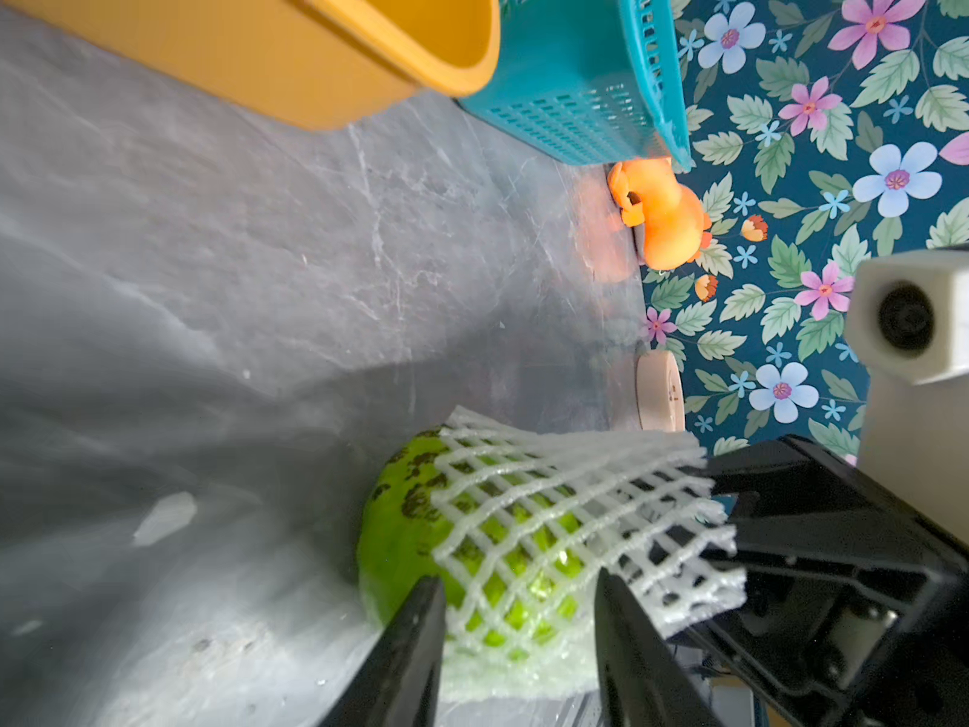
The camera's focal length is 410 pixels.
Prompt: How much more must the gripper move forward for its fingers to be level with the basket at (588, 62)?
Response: About 16.0 cm along the axis.

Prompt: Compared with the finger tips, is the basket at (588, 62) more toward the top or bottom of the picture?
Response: The basket at (588, 62) is closer to the top edge than the finger tips.

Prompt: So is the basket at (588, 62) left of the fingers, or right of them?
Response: The basket at (588, 62)? right.

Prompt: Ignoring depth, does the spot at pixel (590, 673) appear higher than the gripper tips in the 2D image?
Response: No.

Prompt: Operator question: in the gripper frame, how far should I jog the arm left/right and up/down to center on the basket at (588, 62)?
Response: Move the gripper 2.8 cm right and 12.0 cm up.

